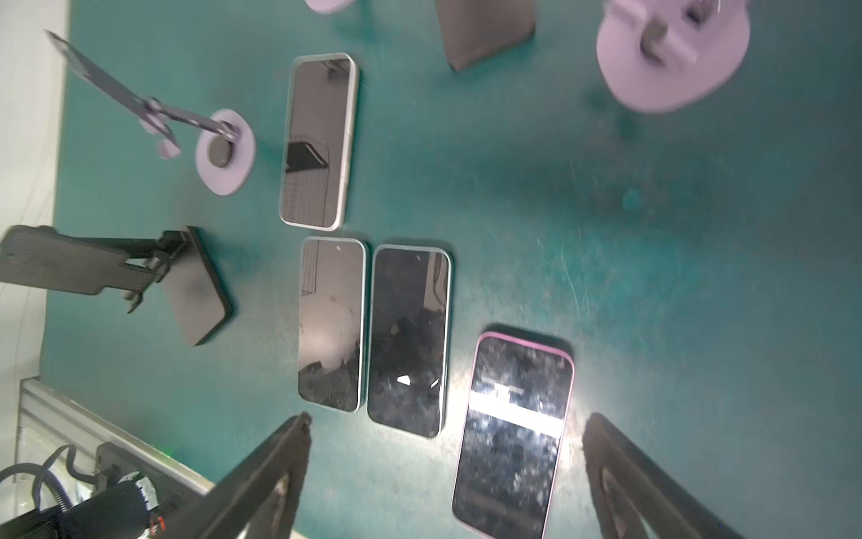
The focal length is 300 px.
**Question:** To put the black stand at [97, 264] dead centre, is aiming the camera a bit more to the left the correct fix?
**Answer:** yes

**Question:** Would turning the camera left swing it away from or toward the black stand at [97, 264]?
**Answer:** toward

